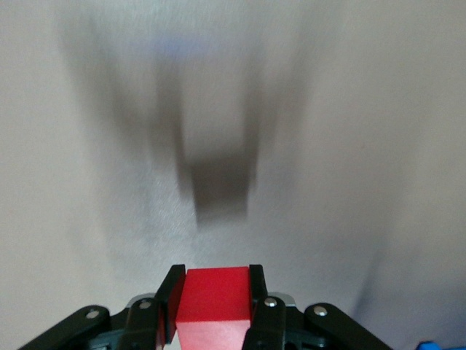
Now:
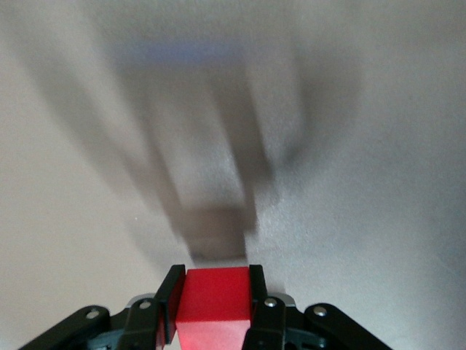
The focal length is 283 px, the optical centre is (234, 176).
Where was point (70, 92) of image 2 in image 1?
out of view
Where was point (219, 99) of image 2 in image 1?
out of view
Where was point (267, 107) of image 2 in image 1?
out of view
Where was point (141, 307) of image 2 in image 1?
on the gripper
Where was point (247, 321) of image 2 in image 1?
moved
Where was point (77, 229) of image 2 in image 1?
out of view
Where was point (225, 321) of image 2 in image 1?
moved
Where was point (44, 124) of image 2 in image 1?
out of view
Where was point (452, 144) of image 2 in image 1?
out of view
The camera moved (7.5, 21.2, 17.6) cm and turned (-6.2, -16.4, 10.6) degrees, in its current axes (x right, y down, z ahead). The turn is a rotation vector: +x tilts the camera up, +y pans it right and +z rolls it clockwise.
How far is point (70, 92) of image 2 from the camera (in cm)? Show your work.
Match in image 1: out of view, so can't triangulate
Estimated depth ≈ 12.8 cm
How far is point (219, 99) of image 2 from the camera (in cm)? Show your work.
Match in image 1: out of view, so can't triangulate
Estimated depth ≈ 12.9 cm
